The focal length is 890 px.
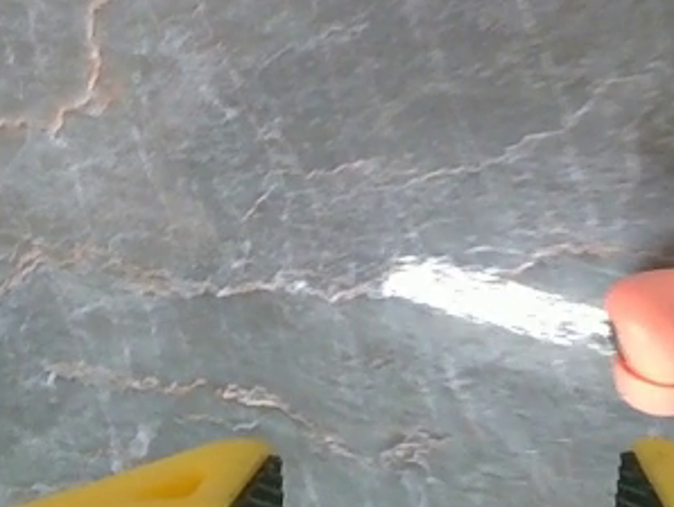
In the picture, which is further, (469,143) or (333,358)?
(333,358)

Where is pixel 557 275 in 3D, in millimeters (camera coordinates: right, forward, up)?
(36, 143, -4)

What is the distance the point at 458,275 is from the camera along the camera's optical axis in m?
0.15

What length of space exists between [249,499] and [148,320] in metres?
0.12

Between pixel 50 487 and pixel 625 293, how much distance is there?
6.79 inches

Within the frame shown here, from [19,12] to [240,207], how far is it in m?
0.07

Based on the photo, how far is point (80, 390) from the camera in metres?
0.23

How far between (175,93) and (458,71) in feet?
0.21

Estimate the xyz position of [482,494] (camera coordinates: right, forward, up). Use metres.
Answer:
(0.027, 0.165, -0.043)

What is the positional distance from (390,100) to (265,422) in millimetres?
77

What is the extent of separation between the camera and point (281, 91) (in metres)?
0.17

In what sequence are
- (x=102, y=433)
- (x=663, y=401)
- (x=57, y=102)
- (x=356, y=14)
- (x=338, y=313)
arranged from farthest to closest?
(x=102, y=433) → (x=57, y=102) → (x=338, y=313) → (x=356, y=14) → (x=663, y=401)

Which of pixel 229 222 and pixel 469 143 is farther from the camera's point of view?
pixel 229 222

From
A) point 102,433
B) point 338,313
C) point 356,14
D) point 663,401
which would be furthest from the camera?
point 102,433

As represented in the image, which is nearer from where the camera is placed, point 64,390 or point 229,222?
point 229,222

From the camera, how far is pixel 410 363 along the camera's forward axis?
0.545 ft

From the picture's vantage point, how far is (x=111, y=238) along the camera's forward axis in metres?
0.20

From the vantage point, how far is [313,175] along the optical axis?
0.17 metres

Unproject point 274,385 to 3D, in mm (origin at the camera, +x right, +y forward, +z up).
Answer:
(-12, 188, -26)

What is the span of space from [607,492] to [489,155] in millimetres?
60

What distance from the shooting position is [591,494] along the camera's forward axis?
0.15 m

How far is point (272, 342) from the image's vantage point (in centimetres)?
18.5

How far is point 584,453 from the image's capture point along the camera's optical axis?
0.15 metres
